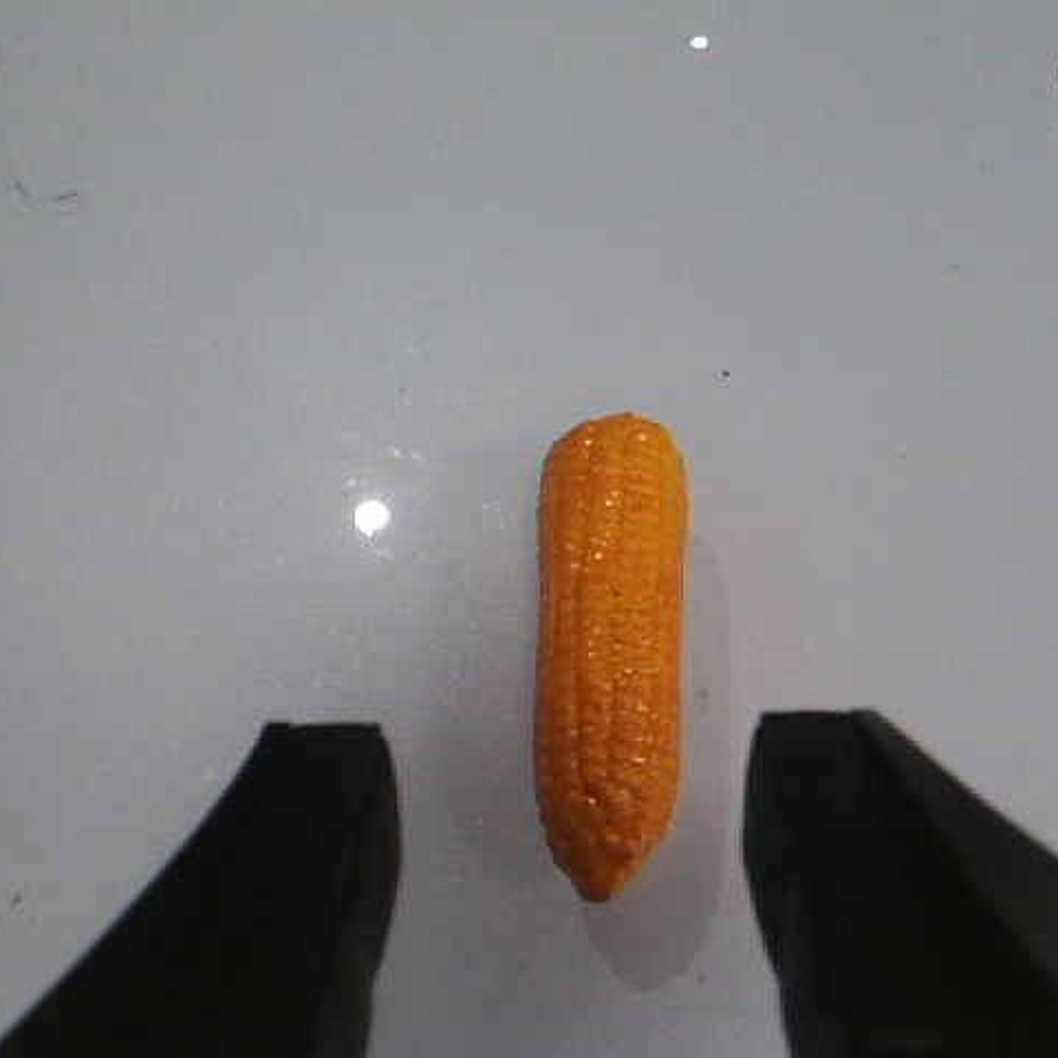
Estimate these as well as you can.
### Wider than 0.8 in? I mean the corn at pixel (613, 505). Return a boolean.
true

### Next: overall length of the corn at pixel (613, 505). Answer in inches.
about 5.0 in

